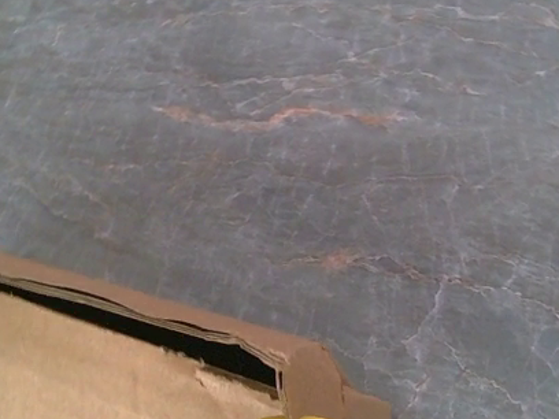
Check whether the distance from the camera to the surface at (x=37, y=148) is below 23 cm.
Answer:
nope
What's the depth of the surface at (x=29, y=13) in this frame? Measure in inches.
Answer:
19.2 in
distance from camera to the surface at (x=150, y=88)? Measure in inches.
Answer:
16.1 in
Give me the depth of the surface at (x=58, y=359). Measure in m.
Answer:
0.134 m
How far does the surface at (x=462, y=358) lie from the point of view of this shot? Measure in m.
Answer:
0.270 m
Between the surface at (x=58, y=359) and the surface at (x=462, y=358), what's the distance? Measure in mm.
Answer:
206 mm
